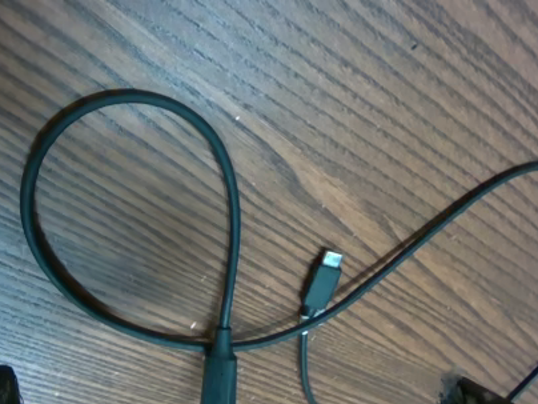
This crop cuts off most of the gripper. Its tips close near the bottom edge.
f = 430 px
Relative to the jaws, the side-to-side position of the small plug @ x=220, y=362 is 0.5 centimetres left.
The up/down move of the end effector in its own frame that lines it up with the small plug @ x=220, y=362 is 6.0 centimetres down.
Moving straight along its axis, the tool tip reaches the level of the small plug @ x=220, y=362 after 7.8 centimetres.
